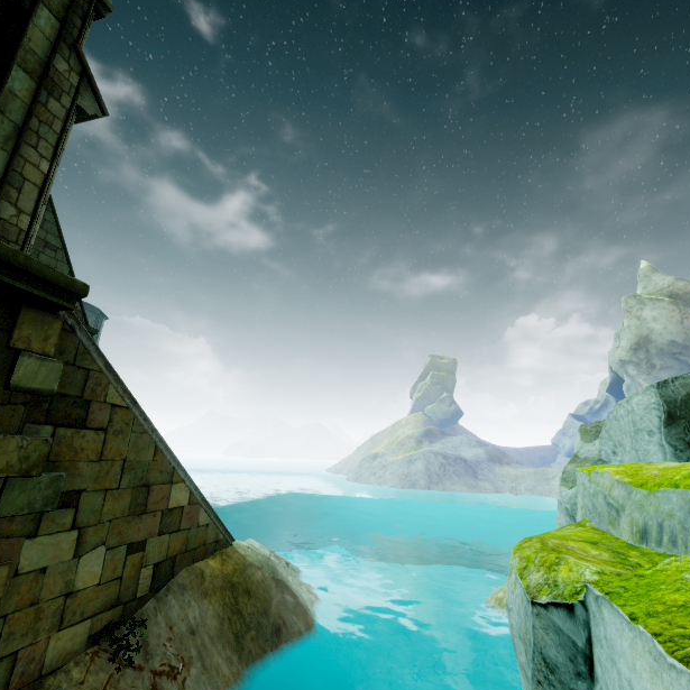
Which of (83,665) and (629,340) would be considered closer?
(83,665)

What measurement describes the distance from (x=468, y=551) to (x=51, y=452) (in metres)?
34.0

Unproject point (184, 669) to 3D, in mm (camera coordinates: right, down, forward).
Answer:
(-2202, 4457, 4916)

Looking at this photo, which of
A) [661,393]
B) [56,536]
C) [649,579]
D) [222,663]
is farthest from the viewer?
[661,393]

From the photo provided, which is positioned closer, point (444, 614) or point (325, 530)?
point (444, 614)

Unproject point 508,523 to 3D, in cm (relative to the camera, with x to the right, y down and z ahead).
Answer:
(1492, 1624, 3254)

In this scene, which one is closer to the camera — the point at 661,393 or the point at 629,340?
the point at 661,393

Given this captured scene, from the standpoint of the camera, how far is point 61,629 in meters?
4.14

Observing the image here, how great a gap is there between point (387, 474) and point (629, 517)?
42.6m

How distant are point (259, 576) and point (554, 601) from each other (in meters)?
5.88

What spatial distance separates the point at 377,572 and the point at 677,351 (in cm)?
5324

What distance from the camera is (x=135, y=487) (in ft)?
17.1

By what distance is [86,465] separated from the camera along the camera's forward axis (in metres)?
4.52

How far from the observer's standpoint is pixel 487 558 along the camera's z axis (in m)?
29.8

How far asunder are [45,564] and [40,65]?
309 inches

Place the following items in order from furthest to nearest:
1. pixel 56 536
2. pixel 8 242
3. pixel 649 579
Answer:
pixel 8 242 → pixel 56 536 → pixel 649 579

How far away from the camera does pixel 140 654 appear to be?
187 inches

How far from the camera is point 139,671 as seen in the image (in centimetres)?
458

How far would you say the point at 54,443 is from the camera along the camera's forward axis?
163 inches

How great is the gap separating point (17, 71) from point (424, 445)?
51.0 metres

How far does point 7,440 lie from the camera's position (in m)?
3.65

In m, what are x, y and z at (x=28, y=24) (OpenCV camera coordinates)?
(-5.29, -5.37, 6.05)

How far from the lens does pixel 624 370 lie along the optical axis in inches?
1925
